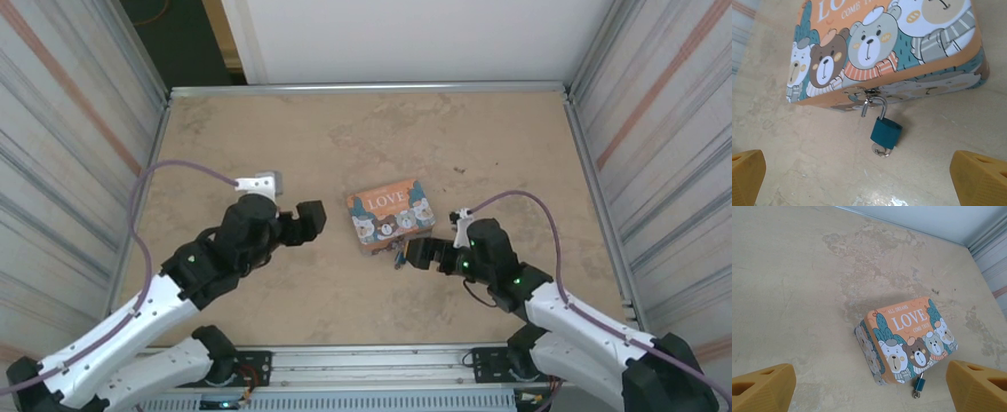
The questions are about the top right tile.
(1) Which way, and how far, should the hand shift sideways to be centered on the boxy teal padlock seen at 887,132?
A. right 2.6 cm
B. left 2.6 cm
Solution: A.
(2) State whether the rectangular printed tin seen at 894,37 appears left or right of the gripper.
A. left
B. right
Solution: B.
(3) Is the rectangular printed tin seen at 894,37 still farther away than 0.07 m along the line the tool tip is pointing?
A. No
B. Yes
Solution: A.
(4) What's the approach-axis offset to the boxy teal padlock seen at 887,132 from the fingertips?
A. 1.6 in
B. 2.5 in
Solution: B.
